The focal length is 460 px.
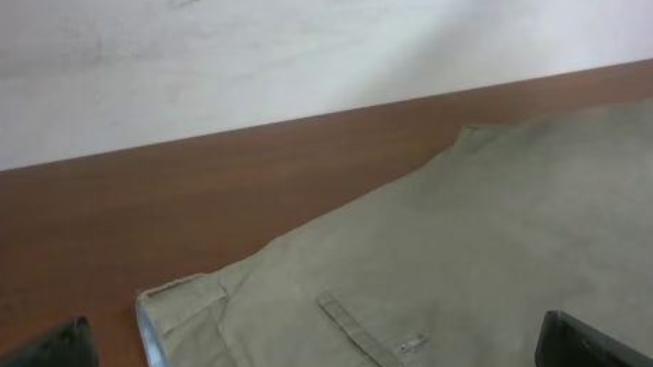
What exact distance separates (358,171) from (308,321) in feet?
0.684

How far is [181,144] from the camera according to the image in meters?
0.603

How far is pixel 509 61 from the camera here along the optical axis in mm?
641

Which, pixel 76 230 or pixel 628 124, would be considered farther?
pixel 628 124

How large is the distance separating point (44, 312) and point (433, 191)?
35.3 centimetres

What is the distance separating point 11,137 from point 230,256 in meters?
0.390

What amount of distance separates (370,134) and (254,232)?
0.214 m

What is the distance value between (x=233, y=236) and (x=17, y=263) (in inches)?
8.05

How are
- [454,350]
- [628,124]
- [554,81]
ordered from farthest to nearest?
[554,81]
[628,124]
[454,350]

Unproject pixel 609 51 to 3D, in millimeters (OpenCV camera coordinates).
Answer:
(409, -190, 658)

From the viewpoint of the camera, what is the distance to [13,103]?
1.836ft

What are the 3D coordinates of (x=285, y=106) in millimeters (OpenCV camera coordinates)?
(-55, -104, 620)

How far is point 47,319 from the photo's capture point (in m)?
0.353

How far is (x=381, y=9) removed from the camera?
22.74 inches

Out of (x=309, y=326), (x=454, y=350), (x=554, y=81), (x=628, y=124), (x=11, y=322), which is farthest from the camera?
(x=554, y=81)

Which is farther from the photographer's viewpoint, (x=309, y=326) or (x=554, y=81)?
(x=554, y=81)

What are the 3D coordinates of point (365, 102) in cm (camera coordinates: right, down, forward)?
(5.5, -11.2, 63.5)

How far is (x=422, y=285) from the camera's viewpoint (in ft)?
1.124

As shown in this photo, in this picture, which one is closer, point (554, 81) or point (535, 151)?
point (535, 151)

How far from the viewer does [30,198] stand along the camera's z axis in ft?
1.724

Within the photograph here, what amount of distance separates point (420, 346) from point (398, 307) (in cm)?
3.7

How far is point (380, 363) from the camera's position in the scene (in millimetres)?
289

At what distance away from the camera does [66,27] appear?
0.528 meters
